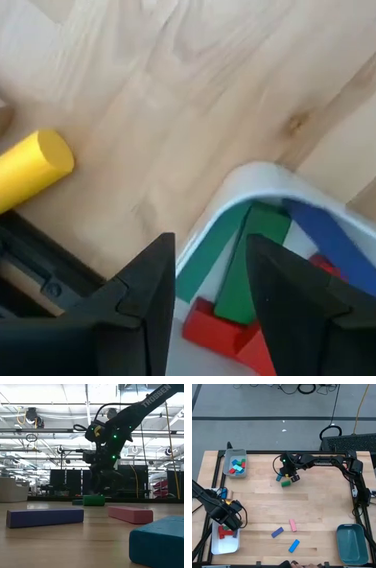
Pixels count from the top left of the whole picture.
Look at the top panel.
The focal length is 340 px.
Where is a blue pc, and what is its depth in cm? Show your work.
Pixel: (325, 246)
Edge pixels: (329, 261), (353, 241)
Apparent span = √((353 - 329)² + (261 - 241)²) = 31 px
True span ≈ 1.5 cm
Distance = focal length × true span / apparent span = 340 × 1.5 / 31 = 16.5 cm
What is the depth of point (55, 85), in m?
0.198
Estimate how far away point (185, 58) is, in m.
0.181
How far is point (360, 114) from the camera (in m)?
0.176
